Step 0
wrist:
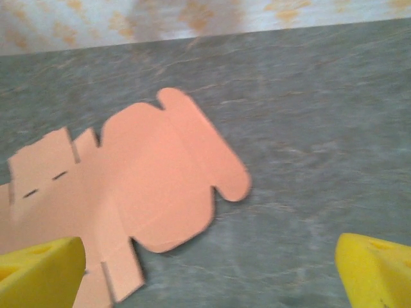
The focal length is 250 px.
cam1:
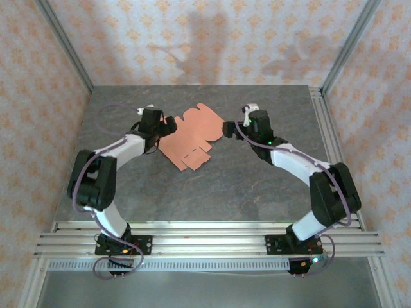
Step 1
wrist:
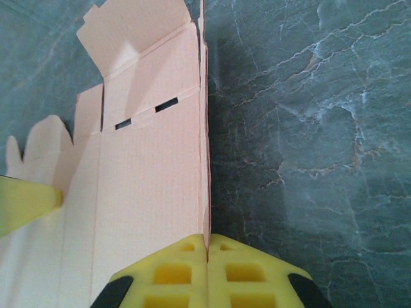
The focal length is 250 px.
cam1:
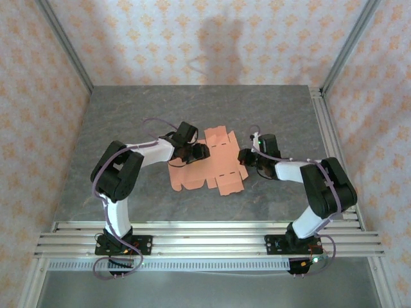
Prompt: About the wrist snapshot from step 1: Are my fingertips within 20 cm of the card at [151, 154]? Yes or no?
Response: yes

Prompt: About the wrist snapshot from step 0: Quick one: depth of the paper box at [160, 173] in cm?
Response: Around 30.2 cm.

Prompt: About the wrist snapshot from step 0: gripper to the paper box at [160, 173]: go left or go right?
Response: Confirmed: left.

